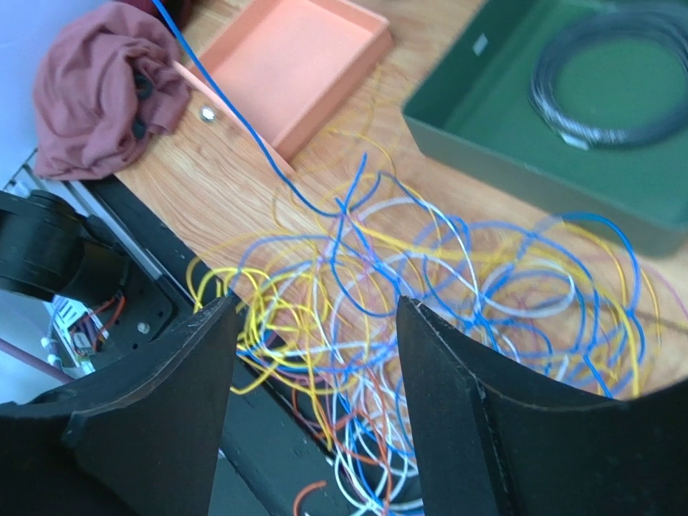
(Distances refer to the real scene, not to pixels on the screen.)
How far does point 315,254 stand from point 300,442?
15.4cm

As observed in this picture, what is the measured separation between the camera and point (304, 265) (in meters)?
0.407

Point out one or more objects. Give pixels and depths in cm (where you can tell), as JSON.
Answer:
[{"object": "maroon cloth", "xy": [100, 92], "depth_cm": 52.7}, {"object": "black arm joint", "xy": [36, 253], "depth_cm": 35.7}, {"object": "green tray", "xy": [530, 162]}, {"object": "cables", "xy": [467, 279]}, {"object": "dark coil", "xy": [628, 71], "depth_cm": 35.8}, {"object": "wooden table", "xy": [218, 193], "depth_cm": 47.7}]

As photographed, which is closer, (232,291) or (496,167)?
(496,167)

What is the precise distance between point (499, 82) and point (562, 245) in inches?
6.07

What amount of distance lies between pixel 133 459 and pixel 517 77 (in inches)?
16.17

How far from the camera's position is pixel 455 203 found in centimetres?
37.5

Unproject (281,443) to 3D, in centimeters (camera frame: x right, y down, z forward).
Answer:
(-4.9, 14.5, 35.8)

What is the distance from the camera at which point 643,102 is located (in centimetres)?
34.7

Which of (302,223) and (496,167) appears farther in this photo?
(302,223)

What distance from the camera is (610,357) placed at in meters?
0.299

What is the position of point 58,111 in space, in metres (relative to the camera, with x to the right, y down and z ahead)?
(-0.357, -0.183, 0.551)

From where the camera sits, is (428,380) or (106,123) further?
(106,123)

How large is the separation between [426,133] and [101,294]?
13.53 inches

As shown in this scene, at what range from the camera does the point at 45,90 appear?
561 mm

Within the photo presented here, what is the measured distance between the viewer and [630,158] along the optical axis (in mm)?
337

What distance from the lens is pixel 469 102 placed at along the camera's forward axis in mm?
395

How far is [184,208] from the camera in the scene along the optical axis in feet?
1.600
